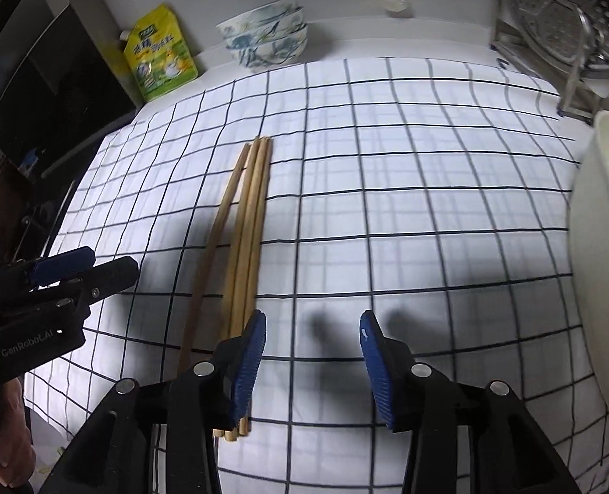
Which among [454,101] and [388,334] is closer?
[388,334]

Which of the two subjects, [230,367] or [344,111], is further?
[344,111]

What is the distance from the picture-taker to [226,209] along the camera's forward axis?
0.681ft

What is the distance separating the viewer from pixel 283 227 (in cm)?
18.9

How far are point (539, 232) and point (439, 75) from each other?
19.7 cm

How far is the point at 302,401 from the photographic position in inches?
5.23

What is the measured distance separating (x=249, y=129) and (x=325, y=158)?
0.319 ft

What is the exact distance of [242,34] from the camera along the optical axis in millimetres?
246

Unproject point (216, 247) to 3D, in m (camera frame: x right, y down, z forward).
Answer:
(-0.065, 0.000, 0.192)

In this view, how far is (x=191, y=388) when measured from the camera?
0.217ft

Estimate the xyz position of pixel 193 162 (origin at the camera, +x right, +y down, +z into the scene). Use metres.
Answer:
(-0.114, -0.087, 0.250)

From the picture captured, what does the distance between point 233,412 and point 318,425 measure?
8.3cm

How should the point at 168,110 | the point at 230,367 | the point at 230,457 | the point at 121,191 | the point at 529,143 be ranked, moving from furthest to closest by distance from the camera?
the point at 168,110 → the point at 121,191 → the point at 529,143 → the point at 230,457 → the point at 230,367

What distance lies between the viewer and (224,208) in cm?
20.8

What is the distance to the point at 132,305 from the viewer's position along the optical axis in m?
0.186

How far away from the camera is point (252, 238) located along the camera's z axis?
188 millimetres

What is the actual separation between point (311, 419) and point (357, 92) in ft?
0.965
